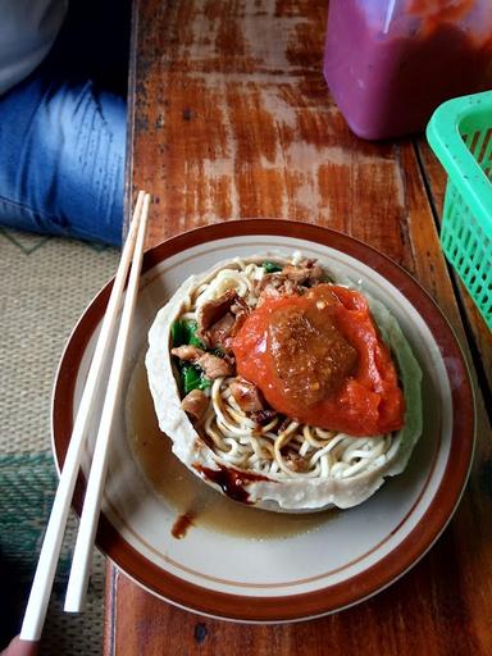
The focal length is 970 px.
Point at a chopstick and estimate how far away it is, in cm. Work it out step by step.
Pixel: (81, 429)
Edges: (27, 637), (142, 191)
Span in pixels = √((142 − 27)² + (637 − 191)²) = 461 px
True span ≈ 22.3 cm
Distance from the camera = focal length × true span / span in pixels = 970 × 22.3 / 461 = 46.9 cm
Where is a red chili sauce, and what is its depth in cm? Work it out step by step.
Pixel: (322, 361)
Edges: (251, 313), (402, 419)
Span in pixels = √((402 − 251)² + (419 − 313)²) = 184 px
True span ≈ 9.2 cm
Distance from the camera = focal length × true span / span in pixels = 970 × 9.2 / 184 = 48.5 cm
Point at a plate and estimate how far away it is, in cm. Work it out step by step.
Pixel: (253, 538)
Edges: (76, 508), (472, 396)
Span in pixels = √((472 − 76)² + (508 − 396)²) = 412 px
True span ≈ 20.9 cm
Distance from the camera = focal length × true span / span in pixels = 970 × 20.9 / 412 = 49.2 cm
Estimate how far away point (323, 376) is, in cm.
47.6
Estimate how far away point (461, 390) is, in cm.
52.6
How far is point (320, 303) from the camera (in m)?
0.49
